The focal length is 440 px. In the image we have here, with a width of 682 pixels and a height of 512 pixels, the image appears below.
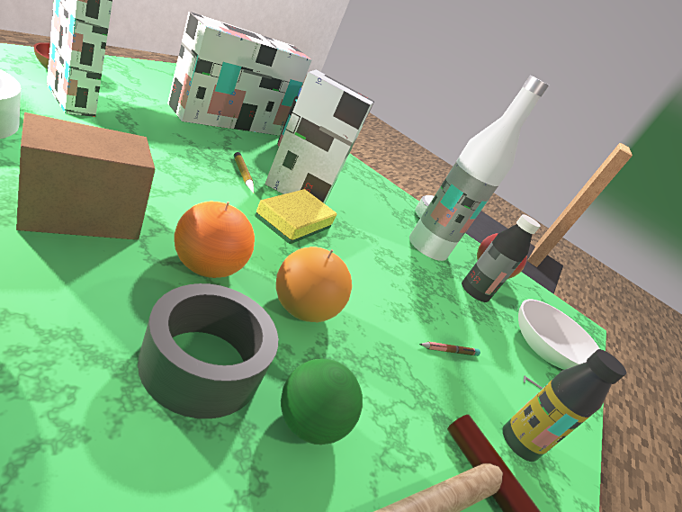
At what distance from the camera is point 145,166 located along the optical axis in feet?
1.375

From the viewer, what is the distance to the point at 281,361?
42.0cm

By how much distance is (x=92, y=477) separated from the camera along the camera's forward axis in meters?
0.275

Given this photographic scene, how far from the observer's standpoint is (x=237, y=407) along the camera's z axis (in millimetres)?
353

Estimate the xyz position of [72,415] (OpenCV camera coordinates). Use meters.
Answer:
(-0.184, 0.109, 0.300)

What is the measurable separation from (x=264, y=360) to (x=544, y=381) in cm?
42.1

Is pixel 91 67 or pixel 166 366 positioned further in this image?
pixel 91 67

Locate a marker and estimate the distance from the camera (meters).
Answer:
(244, 171), 0.674 meters

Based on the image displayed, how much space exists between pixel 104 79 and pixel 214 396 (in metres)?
0.657

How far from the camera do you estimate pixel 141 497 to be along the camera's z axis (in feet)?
0.915

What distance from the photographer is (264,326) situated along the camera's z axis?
377 mm

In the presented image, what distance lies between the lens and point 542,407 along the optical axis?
17.22 inches

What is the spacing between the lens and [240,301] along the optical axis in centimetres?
38.9

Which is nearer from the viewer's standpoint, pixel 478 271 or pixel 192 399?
pixel 192 399

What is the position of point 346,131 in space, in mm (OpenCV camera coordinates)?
(8, -175, 629)

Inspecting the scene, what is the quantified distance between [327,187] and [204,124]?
27.2 centimetres

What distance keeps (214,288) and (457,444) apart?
0.897 ft

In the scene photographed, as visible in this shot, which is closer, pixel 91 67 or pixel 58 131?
pixel 58 131

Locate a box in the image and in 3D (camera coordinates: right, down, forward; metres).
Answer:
[318, 137], at (-0.032, -0.171, 0.641)
